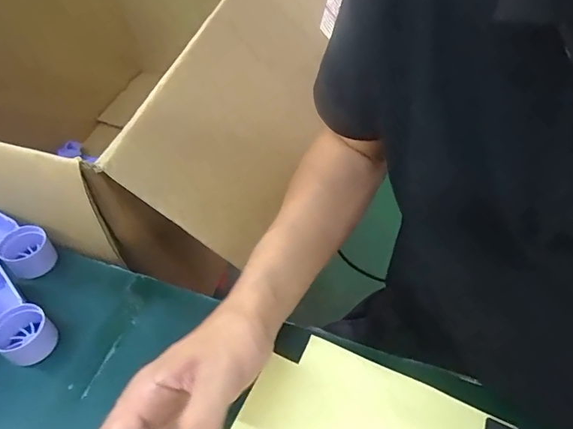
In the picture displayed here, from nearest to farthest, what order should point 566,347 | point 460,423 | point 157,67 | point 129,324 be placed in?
point 566,347 → point 460,423 → point 129,324 → point 157,67

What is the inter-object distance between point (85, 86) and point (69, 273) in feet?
2.69

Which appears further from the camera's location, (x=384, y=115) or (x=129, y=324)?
(x=129, y=324)

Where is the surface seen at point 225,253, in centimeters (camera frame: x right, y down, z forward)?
(-5.9, 3.8, 41.5)

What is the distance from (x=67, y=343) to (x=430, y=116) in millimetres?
340

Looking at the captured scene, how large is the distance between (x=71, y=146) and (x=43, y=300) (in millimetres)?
627

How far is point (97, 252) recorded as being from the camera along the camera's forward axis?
42.5 centimetres

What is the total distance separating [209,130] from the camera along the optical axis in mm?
435

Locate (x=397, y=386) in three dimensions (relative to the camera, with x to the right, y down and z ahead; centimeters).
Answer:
(9.2, 14.2, 34.7)

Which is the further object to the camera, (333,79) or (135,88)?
(135,88)

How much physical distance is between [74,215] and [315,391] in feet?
0.88

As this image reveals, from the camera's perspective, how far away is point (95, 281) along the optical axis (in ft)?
1.33

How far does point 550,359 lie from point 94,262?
399 millimetres

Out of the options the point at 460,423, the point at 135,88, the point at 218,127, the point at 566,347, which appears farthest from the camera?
the point at 135,88

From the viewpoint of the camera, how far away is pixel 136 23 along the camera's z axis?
1107mm

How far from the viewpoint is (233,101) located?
48.9 cm

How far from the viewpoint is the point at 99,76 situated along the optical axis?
1081 mm

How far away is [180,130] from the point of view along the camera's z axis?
0.40m

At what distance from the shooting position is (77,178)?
0.35 metres

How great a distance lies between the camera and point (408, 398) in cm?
34.1

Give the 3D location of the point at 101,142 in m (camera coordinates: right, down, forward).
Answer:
(-0.440, -0.173, 1.027)

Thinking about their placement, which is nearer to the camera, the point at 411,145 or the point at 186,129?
the point at 411,145
